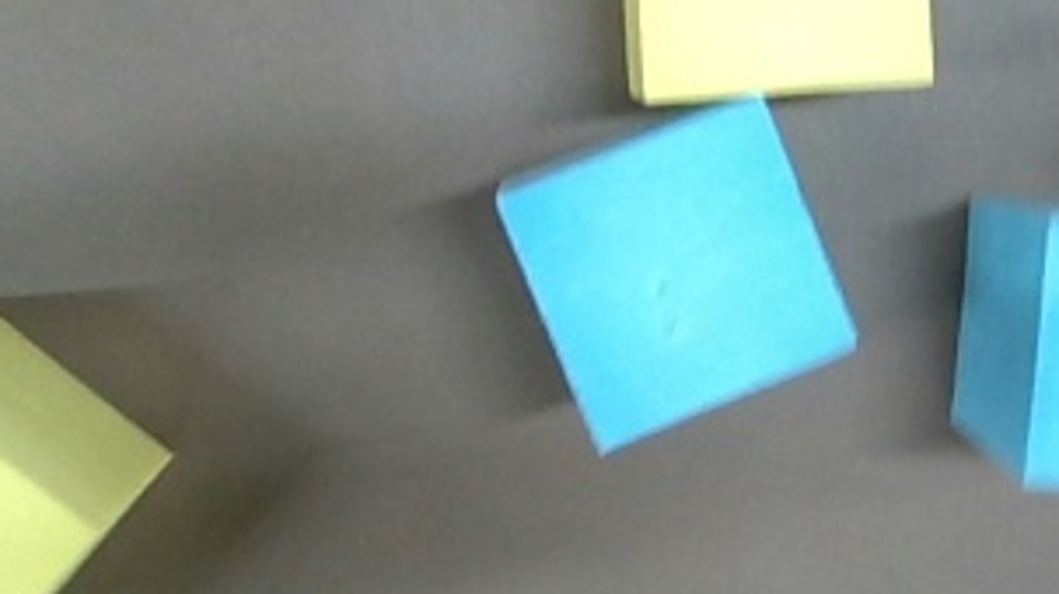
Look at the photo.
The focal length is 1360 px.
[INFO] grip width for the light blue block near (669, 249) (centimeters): 6.0
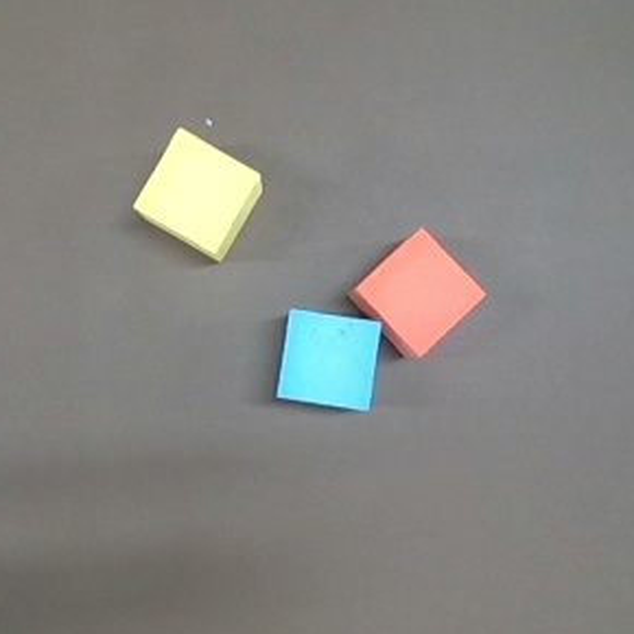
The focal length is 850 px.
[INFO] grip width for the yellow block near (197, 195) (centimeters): 6.5
